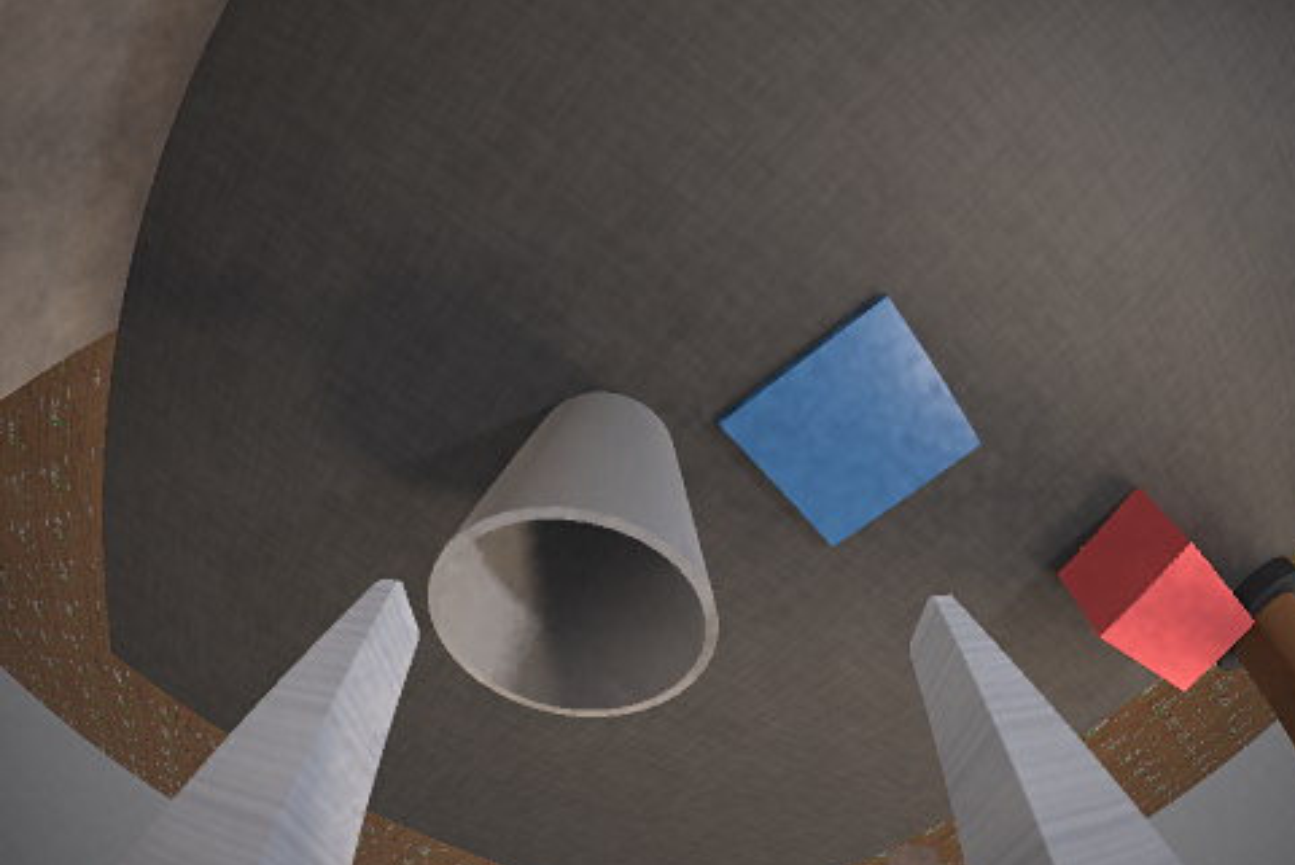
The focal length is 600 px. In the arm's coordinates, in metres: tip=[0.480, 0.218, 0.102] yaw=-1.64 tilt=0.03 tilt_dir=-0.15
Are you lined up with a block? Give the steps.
Block: pixel (1153, 594)
Spot straight below the gripper: (666, 554)
Offset right in the picture ~ 0.209 m
Offset up in the picture ~ -0.055 m
Picture right, in the arm's axes = (cos(yaw), sin(yaw)) = (cos(-1.64), sin(-1.64)) = (-0.069, -0.998)
Picture up, in the arm's axes = (-sin(yaw), cos(yaw)) = (0.998, -0.069)
Move = offset right * picture right + offset up * picture up = 0.209 * (-0.069, -0.998) + (-0.055) * (0.998, -0.069) = (-0.069, -0.205) m
Goal = tip + move = (0.480, 0.218) + (-0.069, -0.205) = (0.411, 0.013) m
Length of the move = sqrt((-0.069)**2 + (-0.205)**2) = 0.216 m
Lined up (within 0.02 m)? 0.216 >= 0.02, so no
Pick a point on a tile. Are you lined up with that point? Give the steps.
Tile: pixel (854, 424)
Spot straight below the gripper: (666, 554)
Offset right in the picture ~ 0.064 m
Offset up in the picture ~ -0.005 m (measured parallel to the ground, though from here the point appears above the landing spot)
Picture right, in the arm's axes = (cos(yaw), sin(yaw)) = (cos(-1.64), sin(-1.64)) = (-0.069, -0.998)
Picture up, in the arm's axes = (-sin(yaw), cos(yaw)) = (0.998, -0.069)
Move = offset right * picture right + offset up * picture up = 0.064 * (-0.069, -0.998) + (-0.005) * (0.998, -0.069) = (-0.009, -0.064) m
Goal = tip + move = (0.480, 0.218) + (-0.009, -0.064) = (0.471, 0.154) m
Length of the move = sqrt((-0.009)**2 + (-0.064)**2) = 0.065 m
Lined up (within 0.02 m)? 0.065 >= 0.02, so no
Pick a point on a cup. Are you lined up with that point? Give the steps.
Cup: pixel (577, 580)
Spot straight below the gripper: (666, 554)
Offset right in the picture ~ -0.029 m
Offset up in the picture ~ -0.050 m
Picture right, in the arm's axes = (cos(yaw), sin(yaw)) = (cos(-1.64), sin(-1.64)) = (-0.069, -0.998)
Picture up, in the arm's axes = (-sin(yaw), cos(yaw)) = (0.998, -0.069)
Move = offset right * picture right + offset up * picture up = -0.029 * (-0.069, -0.998) + (-0.050) * (0.998, -0.069) = (-0.048, 0.032) m
Goal = tip + move = (0.480, 0.218) + (-0.048, 0.032) = (0.432, 0.250) m
Length of the move = sqrt((-0.048)**2 + 0.032**2) = 0.058 m
Lined up (within 0.02 m)? 0.058 >= 0.02, so no
